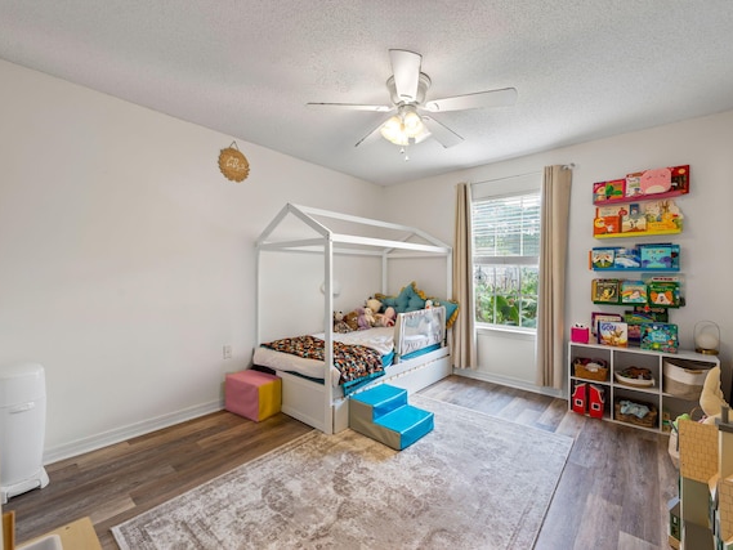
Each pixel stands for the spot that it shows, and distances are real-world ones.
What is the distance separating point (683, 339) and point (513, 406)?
57.8 inches

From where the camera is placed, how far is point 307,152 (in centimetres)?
353

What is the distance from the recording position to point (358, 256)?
446cm

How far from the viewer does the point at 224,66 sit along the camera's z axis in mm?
2075

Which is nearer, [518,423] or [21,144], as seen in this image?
[21,144]

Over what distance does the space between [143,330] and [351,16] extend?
2552 millimetres

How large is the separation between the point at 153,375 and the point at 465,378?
318 centimetres

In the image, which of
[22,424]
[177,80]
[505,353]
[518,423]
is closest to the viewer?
[22,424]

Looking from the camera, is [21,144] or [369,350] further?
[369,350]

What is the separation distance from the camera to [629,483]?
201 centimetres

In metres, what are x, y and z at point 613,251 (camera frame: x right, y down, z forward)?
(2.20, -0.21, 3.00)

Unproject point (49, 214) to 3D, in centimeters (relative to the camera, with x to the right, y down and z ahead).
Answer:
(-207, -40, 219)

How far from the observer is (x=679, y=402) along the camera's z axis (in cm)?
274

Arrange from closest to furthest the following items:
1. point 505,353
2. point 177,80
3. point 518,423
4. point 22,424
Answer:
point 22,424 → point 177,80 → point 518,423 → point 505,353

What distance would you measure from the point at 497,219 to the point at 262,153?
8.76 ft

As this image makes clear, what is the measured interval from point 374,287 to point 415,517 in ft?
10.4

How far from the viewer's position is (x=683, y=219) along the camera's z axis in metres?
2.77

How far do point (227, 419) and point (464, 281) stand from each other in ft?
9.25

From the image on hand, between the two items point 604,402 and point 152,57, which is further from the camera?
point 604,402

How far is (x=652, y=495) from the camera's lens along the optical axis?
1.91 meters

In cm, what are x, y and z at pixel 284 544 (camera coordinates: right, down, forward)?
(-38, 125, 156)

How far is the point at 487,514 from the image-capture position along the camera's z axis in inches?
69.6

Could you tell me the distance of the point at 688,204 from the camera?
2.76 metres
